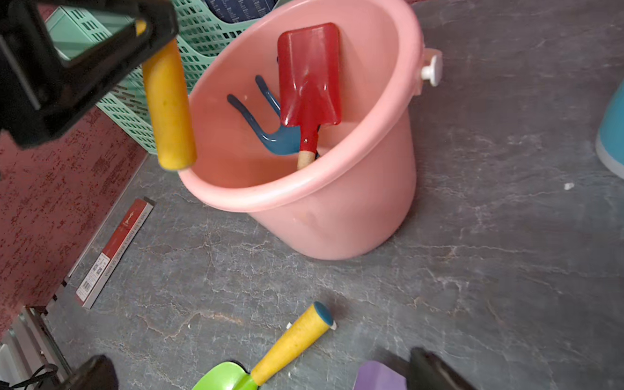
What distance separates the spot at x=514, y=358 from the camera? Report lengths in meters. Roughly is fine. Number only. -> 0.27
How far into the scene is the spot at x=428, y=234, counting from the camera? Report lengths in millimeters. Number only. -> 344
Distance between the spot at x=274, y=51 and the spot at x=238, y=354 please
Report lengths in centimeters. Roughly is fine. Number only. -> 32
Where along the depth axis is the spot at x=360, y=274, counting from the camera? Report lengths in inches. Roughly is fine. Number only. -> 14
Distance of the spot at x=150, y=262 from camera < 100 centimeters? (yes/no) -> Yes.
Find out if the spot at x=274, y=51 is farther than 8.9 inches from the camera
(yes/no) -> Yes.
